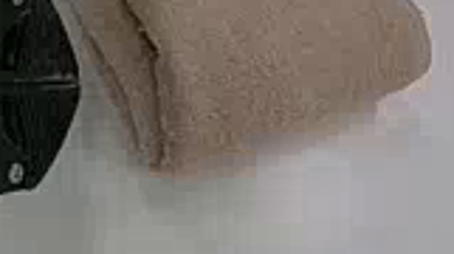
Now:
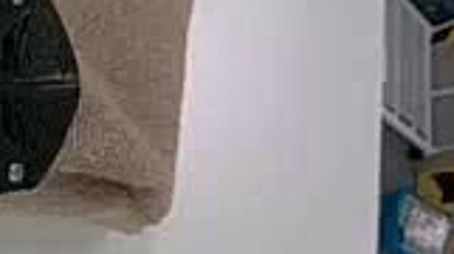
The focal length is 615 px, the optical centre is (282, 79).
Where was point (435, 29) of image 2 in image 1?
out of view
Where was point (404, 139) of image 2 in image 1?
out of view
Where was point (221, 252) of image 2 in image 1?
out of view
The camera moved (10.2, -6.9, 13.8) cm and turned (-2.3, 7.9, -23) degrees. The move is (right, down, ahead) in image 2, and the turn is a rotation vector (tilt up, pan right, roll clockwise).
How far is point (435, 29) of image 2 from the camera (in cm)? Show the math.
Match in image 1: out of view, so can't triangulate
Estimated depth ≈ 246.5 cm
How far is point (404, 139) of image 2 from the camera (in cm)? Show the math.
Match in image 1: out of view, so can't triangulate
Estimated depth ≈ 221.9 cm
